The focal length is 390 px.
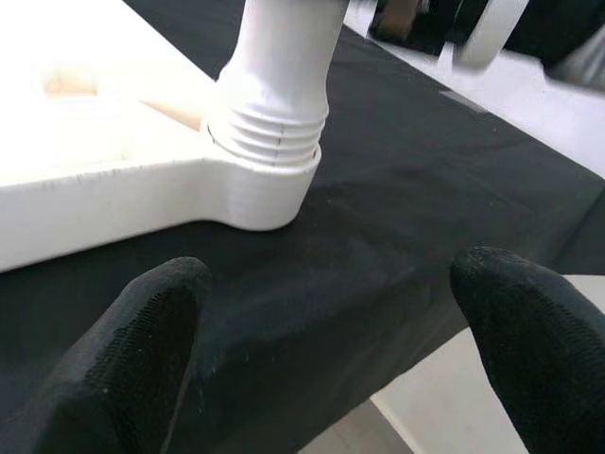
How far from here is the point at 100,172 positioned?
15.1 cm

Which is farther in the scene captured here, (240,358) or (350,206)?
(350,206)

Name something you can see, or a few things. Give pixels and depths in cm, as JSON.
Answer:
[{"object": "corner socket", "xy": [265, 162], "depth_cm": 18.6}]

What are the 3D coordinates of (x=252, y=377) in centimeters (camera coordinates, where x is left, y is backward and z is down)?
(2.2, -16.6, 6.5)

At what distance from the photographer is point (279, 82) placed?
16.6 centimetres

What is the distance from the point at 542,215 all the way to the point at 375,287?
0.237 metres

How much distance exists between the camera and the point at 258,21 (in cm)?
15.6

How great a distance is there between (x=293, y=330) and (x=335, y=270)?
1.86 inches

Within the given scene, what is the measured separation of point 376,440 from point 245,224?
85.5cm

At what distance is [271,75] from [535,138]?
0.529 metres

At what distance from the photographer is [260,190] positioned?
192mm

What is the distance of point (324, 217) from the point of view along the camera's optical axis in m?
0.244

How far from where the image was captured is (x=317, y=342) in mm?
185

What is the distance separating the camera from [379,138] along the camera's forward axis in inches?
14.57

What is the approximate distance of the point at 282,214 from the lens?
0.210 meters

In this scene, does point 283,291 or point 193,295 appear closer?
point 193,295

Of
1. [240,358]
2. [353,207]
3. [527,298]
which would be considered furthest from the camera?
[353,207]

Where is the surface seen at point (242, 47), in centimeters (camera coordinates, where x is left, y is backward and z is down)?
(2.7, -16.6, -7.7)
